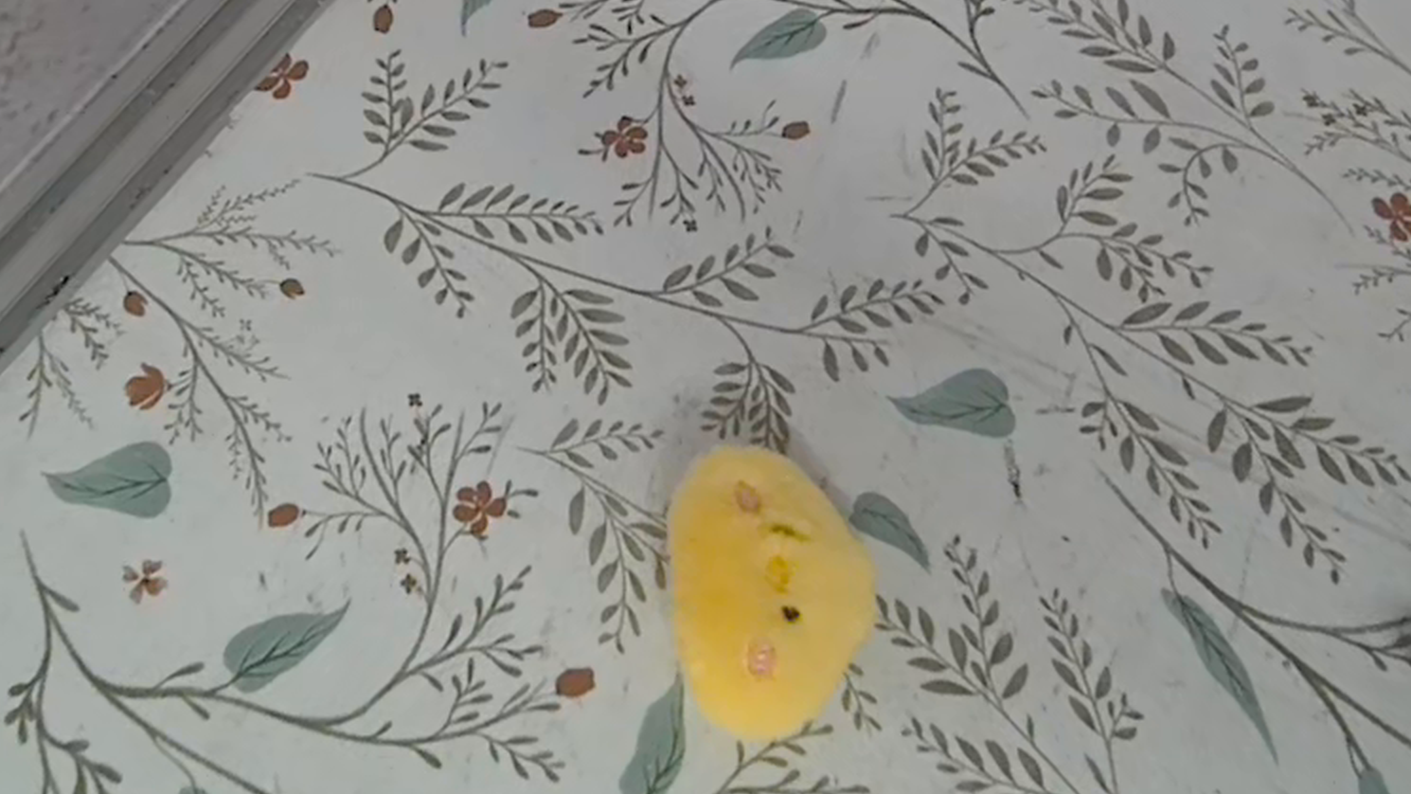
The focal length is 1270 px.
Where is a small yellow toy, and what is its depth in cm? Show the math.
Pixel: (764, 554)
Endpoints: (671, 597), (873, 589)
Apparent size = sqrt((873 - 671)**2 + (597 - 589)**2) = 202 px
True size ~ 4.7 cm
Depth = focal length * true size / apparent size = 1270 * 4.7 / 202 = 29.5 cm
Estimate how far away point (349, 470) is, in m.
0.334
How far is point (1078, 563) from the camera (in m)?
0.319
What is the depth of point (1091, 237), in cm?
36.1
